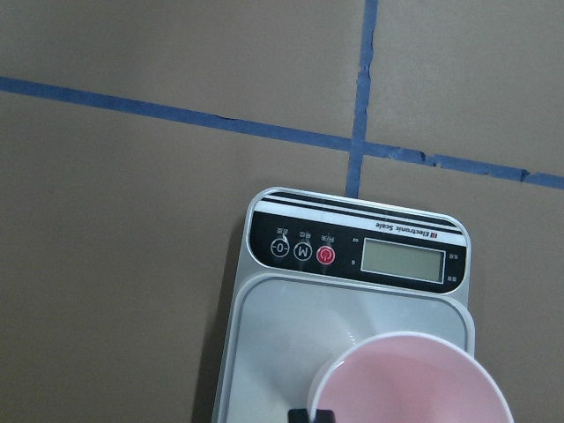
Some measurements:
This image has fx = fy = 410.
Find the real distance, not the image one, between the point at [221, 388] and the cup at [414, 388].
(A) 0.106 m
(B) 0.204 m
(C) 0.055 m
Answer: (A)
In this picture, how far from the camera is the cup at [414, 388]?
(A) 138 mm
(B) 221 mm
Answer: (B)
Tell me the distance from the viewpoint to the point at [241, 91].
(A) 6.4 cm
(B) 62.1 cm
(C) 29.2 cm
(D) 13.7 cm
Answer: (C)
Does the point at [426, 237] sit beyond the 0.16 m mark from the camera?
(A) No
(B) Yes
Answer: (B)
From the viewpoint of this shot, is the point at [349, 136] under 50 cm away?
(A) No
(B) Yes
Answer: (B)
